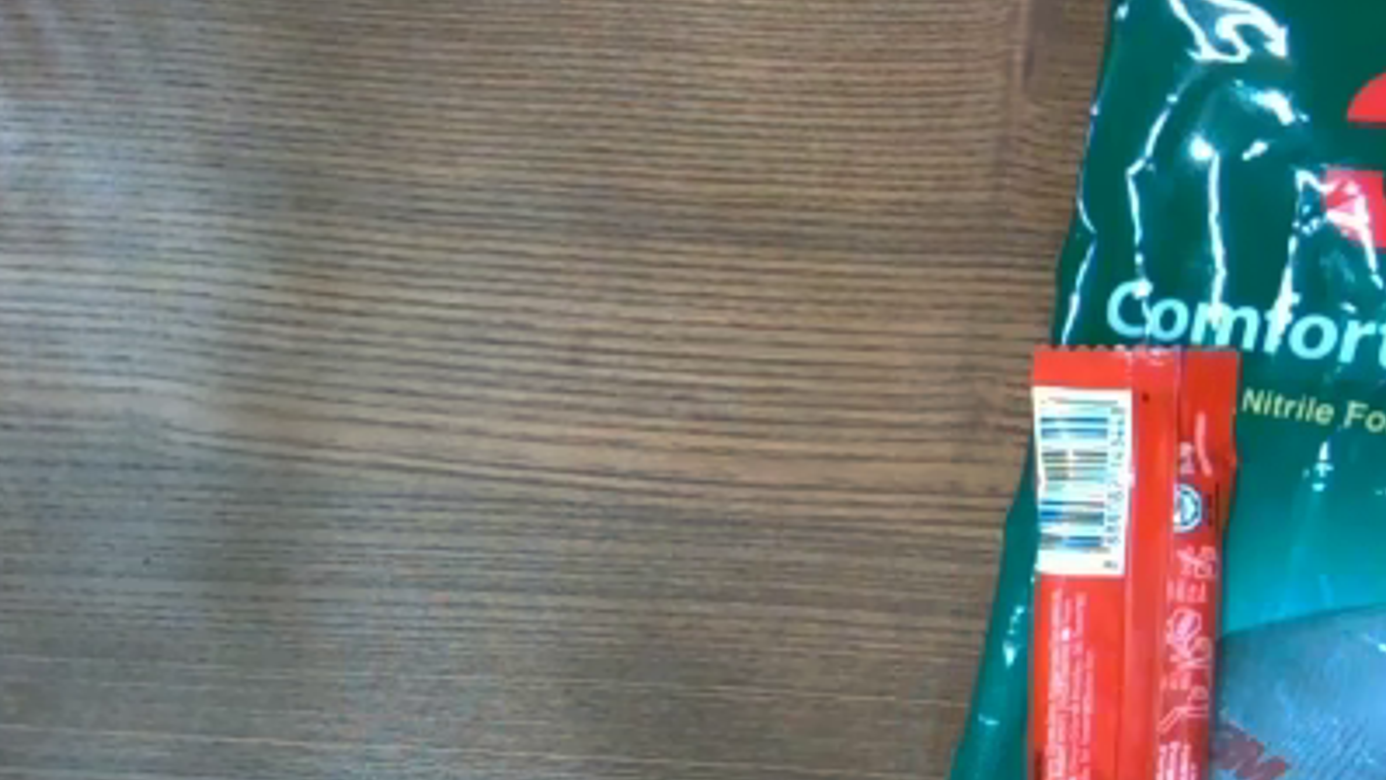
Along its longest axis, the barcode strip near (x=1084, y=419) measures 3.1 cm.
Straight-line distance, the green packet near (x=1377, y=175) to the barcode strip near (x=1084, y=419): 5.9 cm.
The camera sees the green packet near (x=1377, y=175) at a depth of 18.1 cm.
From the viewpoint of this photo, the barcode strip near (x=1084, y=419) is 19.3 cm away.
